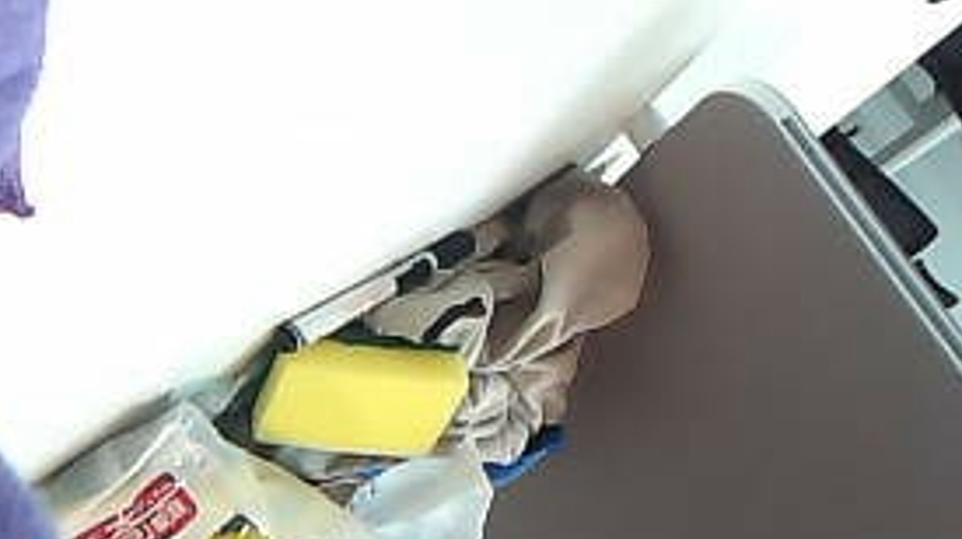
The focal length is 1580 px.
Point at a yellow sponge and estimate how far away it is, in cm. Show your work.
Location: (337, 397)
Endpoints: (262, 391), (461, 405)
Apparent span = √((461 - 262)² + (405 - 391)²) = 199 px
Real span ≈ 11.1 cm
Distance = focal length × real span / apparent span = 1580 × 11.1 / 199 = 88.1 cm
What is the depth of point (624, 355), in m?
0.996
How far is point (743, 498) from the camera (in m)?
0.954
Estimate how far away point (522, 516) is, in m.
1.192
